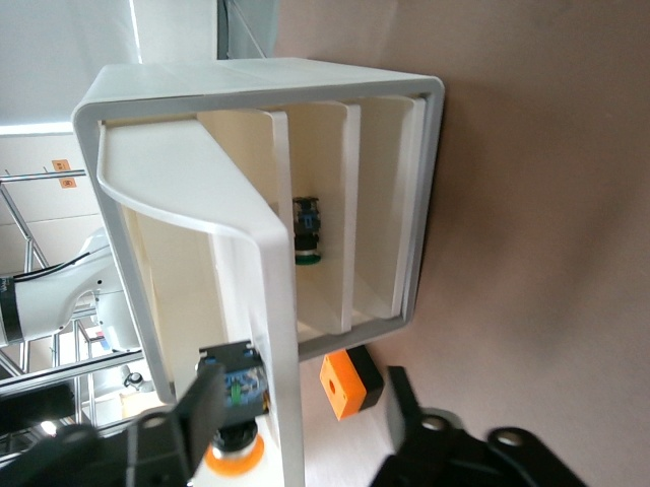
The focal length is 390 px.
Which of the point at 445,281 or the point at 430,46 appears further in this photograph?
the point at 445,281

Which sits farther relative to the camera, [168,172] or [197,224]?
[168,172]

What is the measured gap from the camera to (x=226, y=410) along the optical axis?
8.57 inches

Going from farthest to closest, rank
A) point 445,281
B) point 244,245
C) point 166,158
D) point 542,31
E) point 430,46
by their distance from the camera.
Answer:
point 445,281, point 430,46, point 542,31, point 166,158, point 244,245

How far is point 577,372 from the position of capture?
0.291m

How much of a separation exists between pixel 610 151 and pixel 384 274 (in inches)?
10.73

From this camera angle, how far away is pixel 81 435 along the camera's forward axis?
107 mm

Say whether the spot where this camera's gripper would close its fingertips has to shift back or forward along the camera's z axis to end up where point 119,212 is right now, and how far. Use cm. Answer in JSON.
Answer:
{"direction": "forward", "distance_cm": 11.3}

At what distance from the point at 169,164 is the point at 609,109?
26.1cm

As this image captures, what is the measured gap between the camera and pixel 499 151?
1.050 ft

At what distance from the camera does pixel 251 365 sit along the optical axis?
8.75 inches

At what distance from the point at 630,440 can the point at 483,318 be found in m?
0.137

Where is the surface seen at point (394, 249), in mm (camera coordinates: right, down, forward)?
(75, 1, 448)

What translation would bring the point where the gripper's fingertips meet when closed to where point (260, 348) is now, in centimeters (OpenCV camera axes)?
(-2.6, -0.8, 4.8)

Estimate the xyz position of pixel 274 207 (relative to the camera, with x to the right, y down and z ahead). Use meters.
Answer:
(-0.050, -0.038, 0.368)

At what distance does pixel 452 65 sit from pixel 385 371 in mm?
413

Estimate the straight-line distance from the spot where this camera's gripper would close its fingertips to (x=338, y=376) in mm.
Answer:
448

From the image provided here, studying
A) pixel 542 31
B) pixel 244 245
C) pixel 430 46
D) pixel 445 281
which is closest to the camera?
pixel 244 245

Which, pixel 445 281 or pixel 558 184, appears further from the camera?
pixel 445 281

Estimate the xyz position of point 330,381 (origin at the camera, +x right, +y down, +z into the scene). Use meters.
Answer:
(0.004, 0.215, 0.630)

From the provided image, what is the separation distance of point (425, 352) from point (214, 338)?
0.245 meters

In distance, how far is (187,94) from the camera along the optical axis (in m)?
0.270

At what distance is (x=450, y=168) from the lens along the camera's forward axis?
0.377m

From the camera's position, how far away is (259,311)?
188 millimetres

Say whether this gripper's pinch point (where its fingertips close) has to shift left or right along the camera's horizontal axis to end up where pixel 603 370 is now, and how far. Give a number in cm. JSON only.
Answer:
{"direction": "right", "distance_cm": 20.3}

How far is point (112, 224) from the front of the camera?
10.98 inches

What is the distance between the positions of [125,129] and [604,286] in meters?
0.341
